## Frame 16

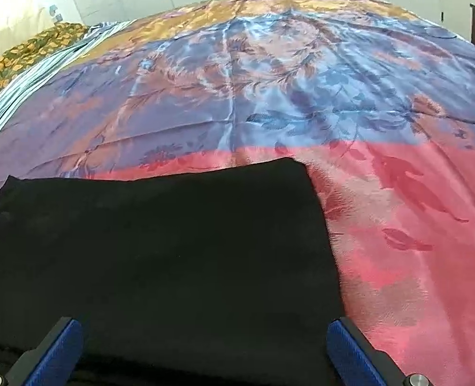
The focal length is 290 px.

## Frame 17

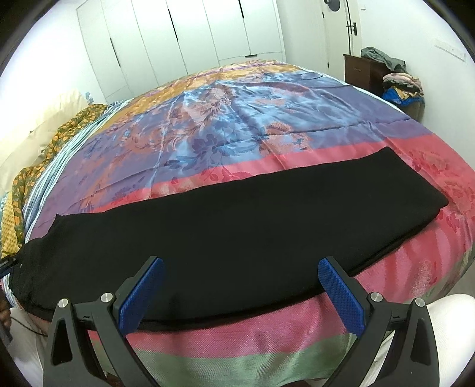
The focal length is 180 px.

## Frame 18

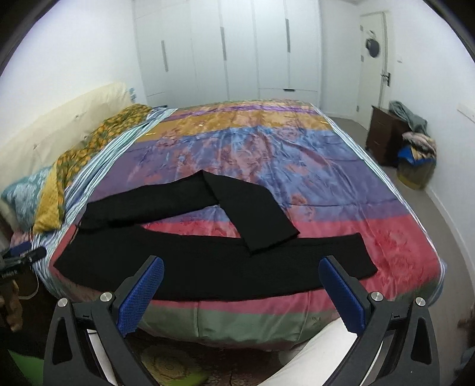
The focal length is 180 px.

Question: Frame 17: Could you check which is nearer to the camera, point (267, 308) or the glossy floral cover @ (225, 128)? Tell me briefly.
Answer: Pretty sure it's point (267, 308).

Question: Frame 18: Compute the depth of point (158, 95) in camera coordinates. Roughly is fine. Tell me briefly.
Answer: Looks like 80 inches.

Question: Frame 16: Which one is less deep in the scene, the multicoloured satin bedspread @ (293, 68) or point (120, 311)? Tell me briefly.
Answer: The nearer one is point (120, 311).

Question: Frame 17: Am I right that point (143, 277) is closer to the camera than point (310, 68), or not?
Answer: Yes.

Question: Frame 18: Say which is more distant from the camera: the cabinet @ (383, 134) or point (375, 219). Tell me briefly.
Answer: The cabinet @ (383, 134), it's more distant.

